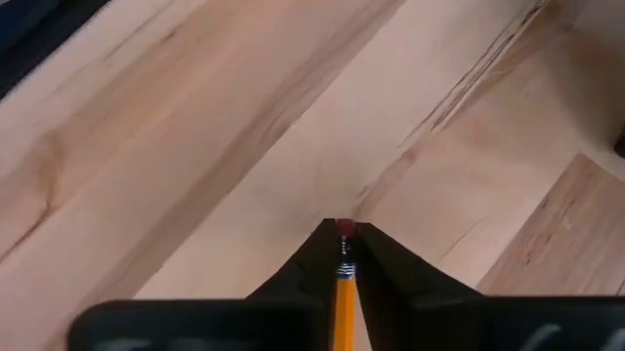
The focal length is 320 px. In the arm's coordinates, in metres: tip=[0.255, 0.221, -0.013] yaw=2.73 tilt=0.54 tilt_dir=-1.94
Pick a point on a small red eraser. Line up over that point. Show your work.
Small red eraser: pixel (346, 224)
Where the gripper would land: (349, 232)
Offset right in the picture ≈ -0.001 m
Offset up in the picture ≈ 0.003 m
Picture right, in the arm's axes = (cos(yaw), sin(yaw)) = (cos(2.73), sin(2.73)) = (-0.916, 0.400)
Picture up, in the arm's axes = (-sin(yaw), cos(yaw)) = (-0.400, -0.916)
Move = offset right × picture right + offset up × picture up = -0.001 × (-0.916, 0.400) + 0.003 × (-0.400, -0.916) = (0.000, -0.003) m
Goal = tip + move = (0.255, 0.221) + (0.000, -0.003) = (0.255, 0.218) m
Length of the move = √(0.000² + (-0.003)²) = 0.003 m
Lined up to begin with (within 0.02 m)? 0.003 < 0.02, so yes
